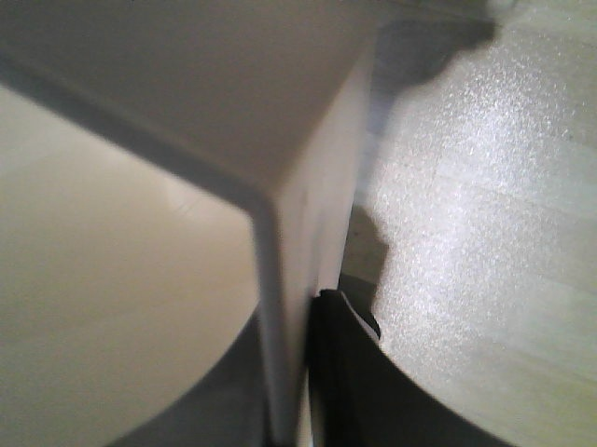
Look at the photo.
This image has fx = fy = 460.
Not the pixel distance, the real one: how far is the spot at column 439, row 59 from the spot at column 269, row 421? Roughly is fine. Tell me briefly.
About 61 centimetres.
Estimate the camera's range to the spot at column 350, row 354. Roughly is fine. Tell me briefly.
Around 8 centimetres.
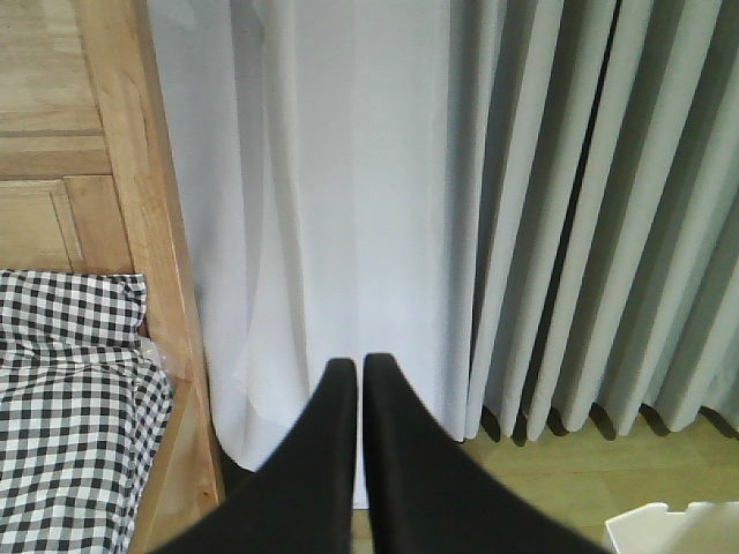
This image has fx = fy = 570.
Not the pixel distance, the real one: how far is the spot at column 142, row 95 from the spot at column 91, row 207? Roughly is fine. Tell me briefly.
About 17 centimetres.
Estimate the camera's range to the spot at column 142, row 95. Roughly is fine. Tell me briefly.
Around 72 centimetres.
